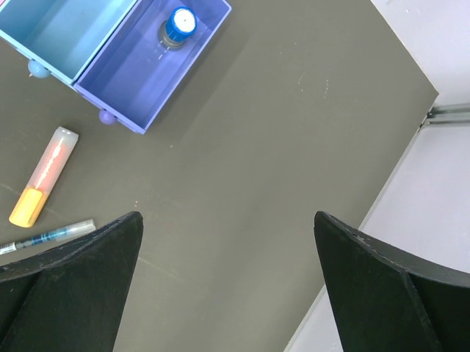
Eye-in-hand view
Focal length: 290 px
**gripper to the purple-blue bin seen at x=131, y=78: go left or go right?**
Left.

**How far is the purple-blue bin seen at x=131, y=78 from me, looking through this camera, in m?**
0.34 meters.

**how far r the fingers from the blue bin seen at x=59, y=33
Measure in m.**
0.30 meters.

